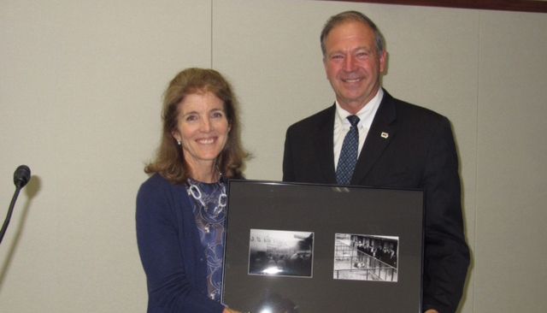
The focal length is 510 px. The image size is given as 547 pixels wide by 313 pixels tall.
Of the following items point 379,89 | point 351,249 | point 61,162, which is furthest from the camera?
point 61,162

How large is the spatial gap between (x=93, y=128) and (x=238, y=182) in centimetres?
138

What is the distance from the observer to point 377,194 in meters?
1.58

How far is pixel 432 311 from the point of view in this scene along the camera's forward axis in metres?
1.62

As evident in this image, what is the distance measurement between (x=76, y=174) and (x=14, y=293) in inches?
27.8

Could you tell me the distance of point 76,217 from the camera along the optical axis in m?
2.69

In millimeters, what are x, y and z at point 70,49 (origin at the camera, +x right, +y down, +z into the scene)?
(-1066, -563, 2656)

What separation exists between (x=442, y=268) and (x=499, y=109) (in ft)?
5.44

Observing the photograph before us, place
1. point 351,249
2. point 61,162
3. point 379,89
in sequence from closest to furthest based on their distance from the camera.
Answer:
point 351,249 < point 379,89 < point 61,162

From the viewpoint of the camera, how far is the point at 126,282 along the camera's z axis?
2.74 metres

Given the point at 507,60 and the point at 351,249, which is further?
the point at 507,60

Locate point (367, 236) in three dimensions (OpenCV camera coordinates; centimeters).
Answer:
(29, 25, 156)

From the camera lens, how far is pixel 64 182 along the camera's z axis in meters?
2.67

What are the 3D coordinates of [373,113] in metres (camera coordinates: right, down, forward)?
(0.37, -0.16, 1.86)

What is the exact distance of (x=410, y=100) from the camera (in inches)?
115

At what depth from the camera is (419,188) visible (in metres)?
1.56

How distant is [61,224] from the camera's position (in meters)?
2.68

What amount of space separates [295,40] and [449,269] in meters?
1.59

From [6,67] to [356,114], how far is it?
6.14ft

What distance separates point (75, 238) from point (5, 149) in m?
0.58

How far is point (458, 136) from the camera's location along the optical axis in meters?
2.96

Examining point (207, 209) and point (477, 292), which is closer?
point (207, 209)

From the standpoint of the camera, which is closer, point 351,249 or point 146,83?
point 351,249
